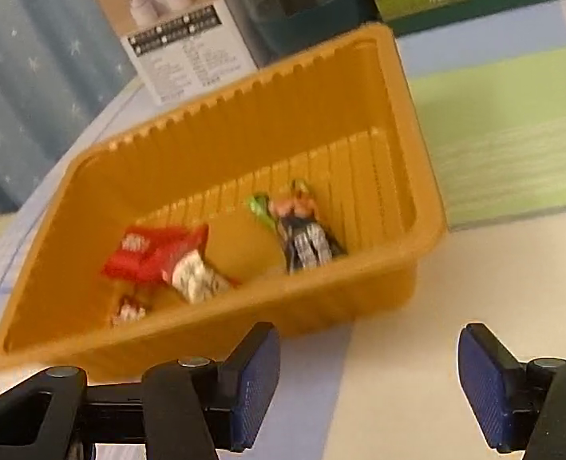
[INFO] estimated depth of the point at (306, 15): 53cm
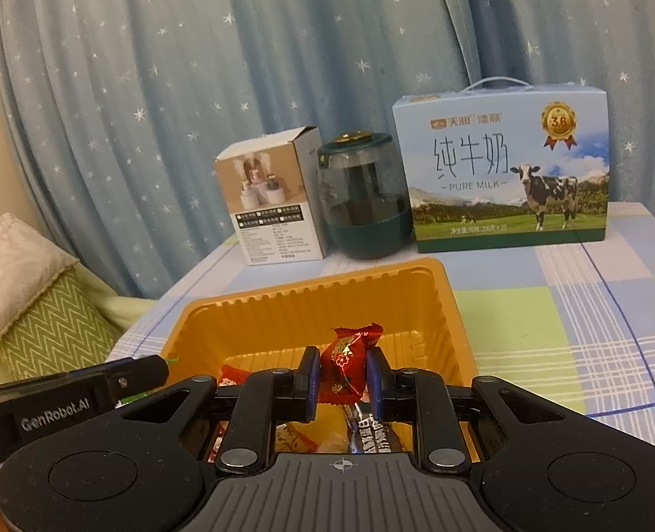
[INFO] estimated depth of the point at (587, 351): 25cm
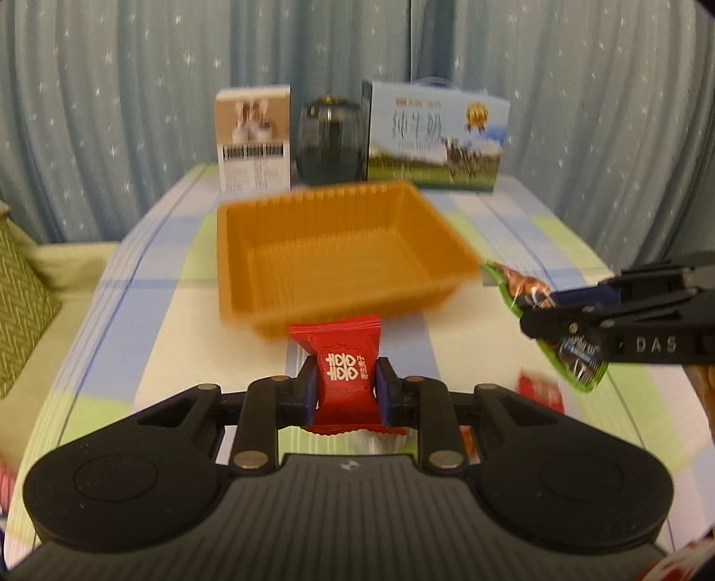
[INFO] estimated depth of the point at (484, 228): 53cm
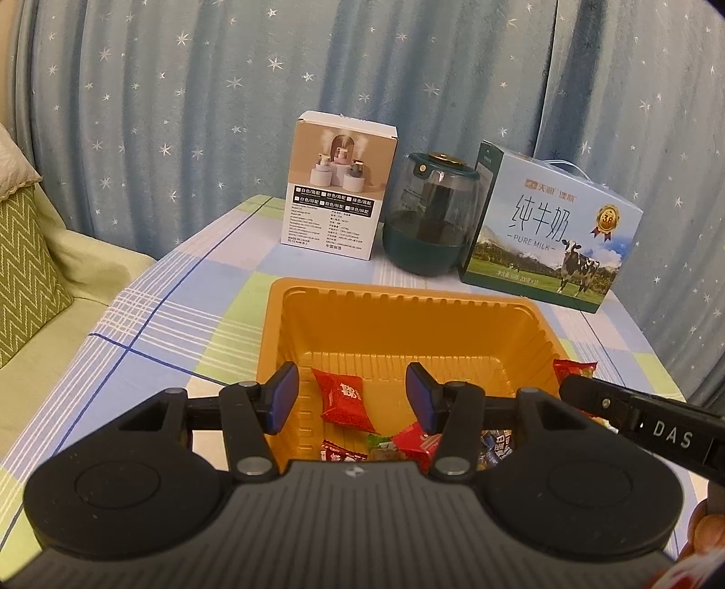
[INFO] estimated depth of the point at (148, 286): 35cm
